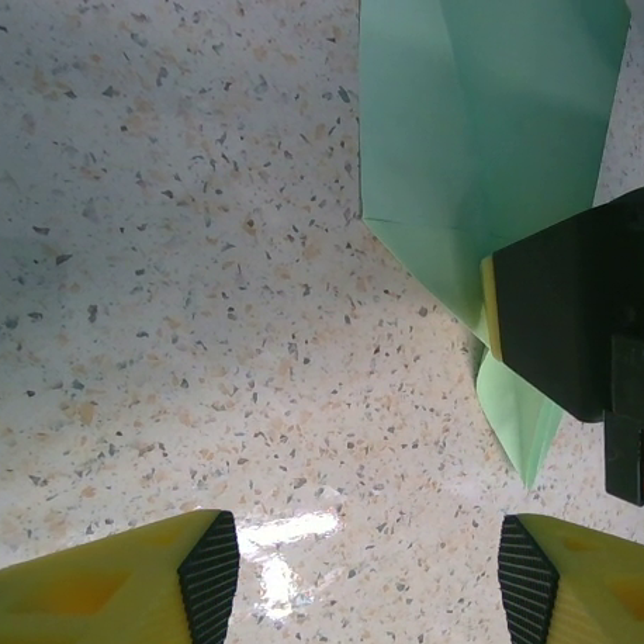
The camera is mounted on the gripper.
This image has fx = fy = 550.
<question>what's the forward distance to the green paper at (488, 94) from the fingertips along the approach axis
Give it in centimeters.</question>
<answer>approx. 14.8 cm</answer>
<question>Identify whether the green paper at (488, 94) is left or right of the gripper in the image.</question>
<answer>right</answer>
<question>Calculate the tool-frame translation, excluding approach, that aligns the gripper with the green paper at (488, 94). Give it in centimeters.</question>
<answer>right 4.2 cm; up 6.1 cm</answer>
